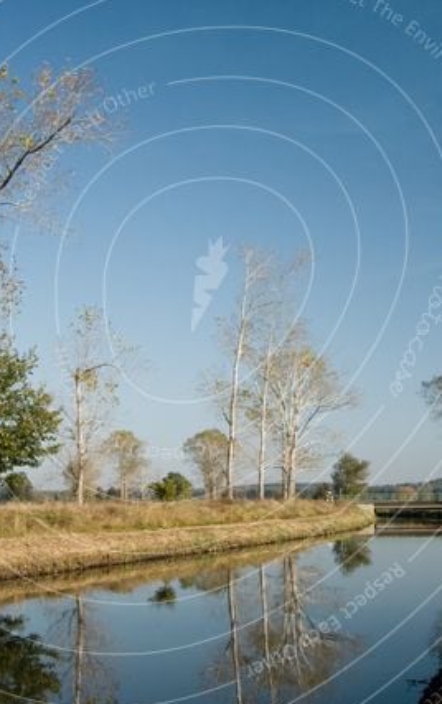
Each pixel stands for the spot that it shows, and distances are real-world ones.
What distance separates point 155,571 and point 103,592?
229 inches

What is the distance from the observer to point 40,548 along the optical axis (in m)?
26.0

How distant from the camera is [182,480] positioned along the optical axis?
165 ft

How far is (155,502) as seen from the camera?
43.3 metres

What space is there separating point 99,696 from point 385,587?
13073 millimetres

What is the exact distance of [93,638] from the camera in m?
15.1

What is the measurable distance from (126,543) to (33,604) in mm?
11317

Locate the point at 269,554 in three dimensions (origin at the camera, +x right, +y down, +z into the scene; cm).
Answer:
(186, 782, 3377)

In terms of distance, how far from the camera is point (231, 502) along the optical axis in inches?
1831

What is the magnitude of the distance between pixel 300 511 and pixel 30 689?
3925 centimetres

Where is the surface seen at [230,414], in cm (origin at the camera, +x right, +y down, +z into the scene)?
(51, 363, 4990)

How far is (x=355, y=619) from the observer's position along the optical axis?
17397mm

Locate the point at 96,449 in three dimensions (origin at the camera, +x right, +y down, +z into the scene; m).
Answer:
(-6.47, 5.10, 45.37)

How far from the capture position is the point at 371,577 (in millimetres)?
25488

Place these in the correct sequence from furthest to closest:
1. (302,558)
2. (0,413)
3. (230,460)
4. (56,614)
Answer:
(230,460) → (0,413) → (302,558) → (56,614)

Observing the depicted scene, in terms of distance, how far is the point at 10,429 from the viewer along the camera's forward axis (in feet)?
132

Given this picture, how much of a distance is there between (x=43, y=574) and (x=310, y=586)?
745cm

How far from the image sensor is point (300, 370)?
53.7 m

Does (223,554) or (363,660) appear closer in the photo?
(363,660)

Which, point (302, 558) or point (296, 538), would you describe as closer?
point (302, 558)

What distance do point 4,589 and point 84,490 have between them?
82.1 feet

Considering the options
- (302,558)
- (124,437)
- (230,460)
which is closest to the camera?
(302,558)
